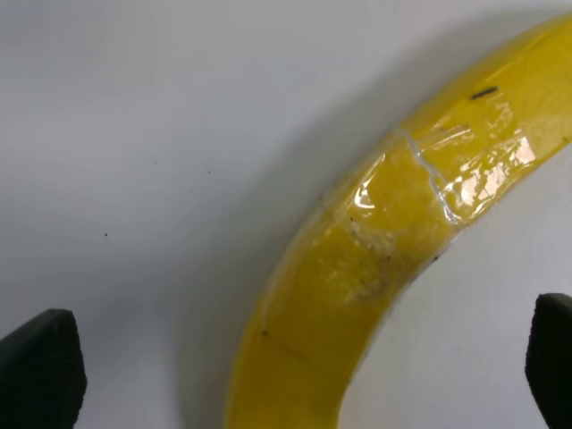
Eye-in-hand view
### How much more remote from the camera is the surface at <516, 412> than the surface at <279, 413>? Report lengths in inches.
1.0 inches

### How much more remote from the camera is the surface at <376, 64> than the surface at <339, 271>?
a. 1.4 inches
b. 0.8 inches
b

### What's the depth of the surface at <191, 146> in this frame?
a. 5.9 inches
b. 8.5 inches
a

